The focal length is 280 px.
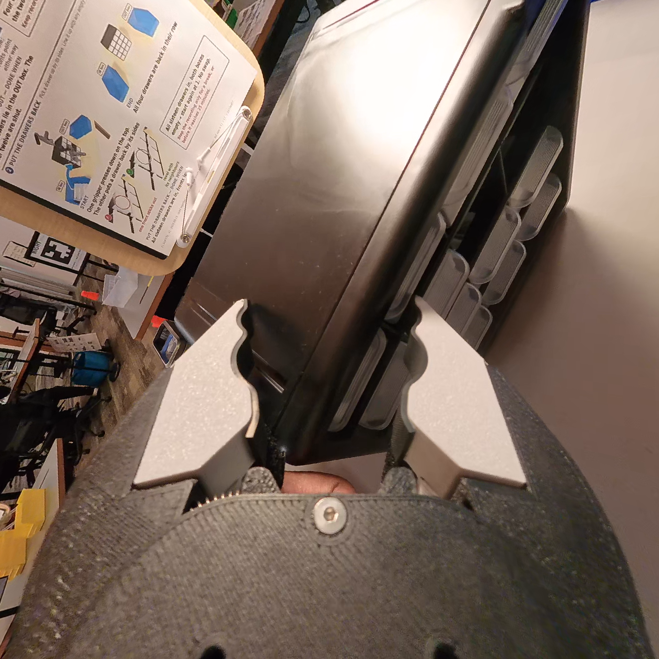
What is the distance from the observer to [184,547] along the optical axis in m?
0.05

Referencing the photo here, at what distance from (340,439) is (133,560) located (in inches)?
4.06

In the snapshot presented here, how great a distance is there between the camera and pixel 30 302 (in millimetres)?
4299

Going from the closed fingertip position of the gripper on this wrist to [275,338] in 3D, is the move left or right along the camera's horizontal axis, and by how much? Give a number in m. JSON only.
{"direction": "left", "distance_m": 0.026}

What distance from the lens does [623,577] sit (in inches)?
1.81

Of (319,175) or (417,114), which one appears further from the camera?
(319,175)

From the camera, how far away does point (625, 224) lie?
233 mm

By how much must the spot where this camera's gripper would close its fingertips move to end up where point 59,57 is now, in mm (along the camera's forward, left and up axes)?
(140, 286, 271)

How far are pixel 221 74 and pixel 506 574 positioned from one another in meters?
0.52

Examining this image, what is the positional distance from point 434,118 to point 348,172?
41 mm

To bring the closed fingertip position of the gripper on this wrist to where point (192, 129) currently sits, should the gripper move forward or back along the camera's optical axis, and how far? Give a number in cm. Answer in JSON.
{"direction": "forward", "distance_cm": 21.4}

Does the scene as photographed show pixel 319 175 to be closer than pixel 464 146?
No

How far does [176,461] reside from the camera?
6.3 centimetres

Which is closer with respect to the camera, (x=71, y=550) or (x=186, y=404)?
(x=71, y=550)

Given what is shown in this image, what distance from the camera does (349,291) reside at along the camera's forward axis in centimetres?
11.6

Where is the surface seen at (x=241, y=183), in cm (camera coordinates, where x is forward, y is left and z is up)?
(20.7, 6.6, 10.9)

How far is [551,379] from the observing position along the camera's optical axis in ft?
0.77

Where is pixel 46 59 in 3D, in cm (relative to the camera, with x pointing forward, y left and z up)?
(28.9, 29.6, 28.2)

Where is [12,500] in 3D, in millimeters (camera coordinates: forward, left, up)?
(3329, 3820, -2056)

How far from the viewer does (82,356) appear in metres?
3.41

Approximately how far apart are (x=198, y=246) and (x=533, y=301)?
164.7cm

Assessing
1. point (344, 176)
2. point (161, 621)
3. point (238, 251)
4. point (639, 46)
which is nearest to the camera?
point (161, 621)

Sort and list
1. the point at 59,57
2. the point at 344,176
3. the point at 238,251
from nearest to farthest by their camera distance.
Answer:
the point at 344,176, the point at 238,251, the point at 59,57

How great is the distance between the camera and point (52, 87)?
11.67 inches

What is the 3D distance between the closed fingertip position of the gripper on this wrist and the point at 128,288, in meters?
1.95

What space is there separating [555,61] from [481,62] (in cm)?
9.6

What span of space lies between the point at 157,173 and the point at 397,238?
39.5cm
